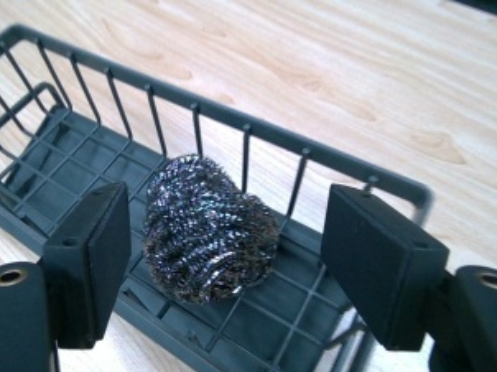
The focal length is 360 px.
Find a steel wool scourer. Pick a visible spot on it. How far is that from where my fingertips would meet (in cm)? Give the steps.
Where the fingertips would meet: pixel (226, 218), depth ~ 11.2 cm
Steel wool scourer: pixel (211, 231), depth ~ 13.4 cm
Forward = object depth - fingertip depth = 13.4 - 11.2 = 2.2 cm
Right of the fingertips ~ -0.4 cm
Down from the fingertips ~ 0.6 cm
Straight-line distance = sqrt(forward**2 + right**2 + down**2) = sqrt(2.2**2 + (-0.4)**2 + 0.6**2) = 2.3 cm
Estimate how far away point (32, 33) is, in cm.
20.0
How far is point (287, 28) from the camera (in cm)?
34.3
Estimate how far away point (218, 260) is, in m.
0.129
